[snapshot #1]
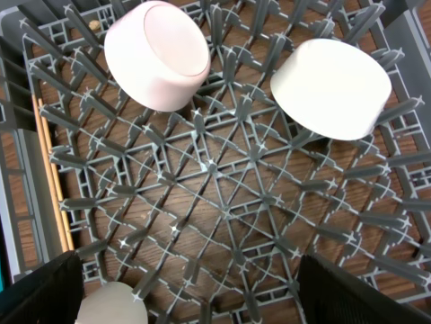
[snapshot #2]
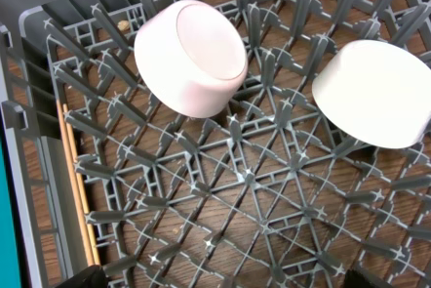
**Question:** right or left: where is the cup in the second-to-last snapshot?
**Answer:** left

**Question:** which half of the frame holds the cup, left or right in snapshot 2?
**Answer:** right

